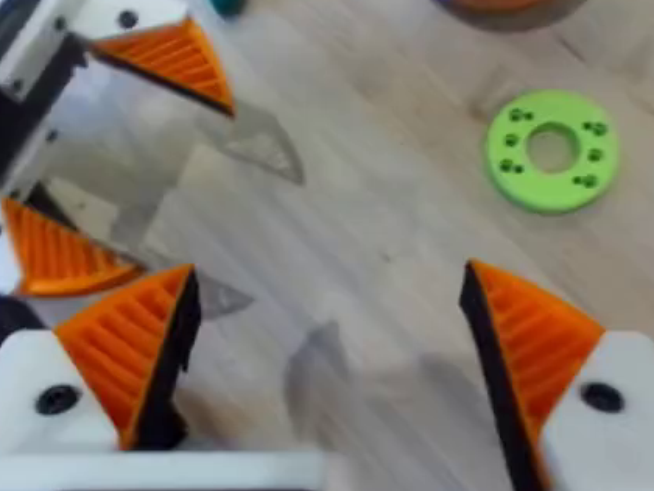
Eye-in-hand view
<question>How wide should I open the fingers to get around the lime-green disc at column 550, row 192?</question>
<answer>Best guess: 0.088 m.</answer>
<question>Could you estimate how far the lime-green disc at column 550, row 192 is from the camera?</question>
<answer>About 0.395 m from the camera.</answer>
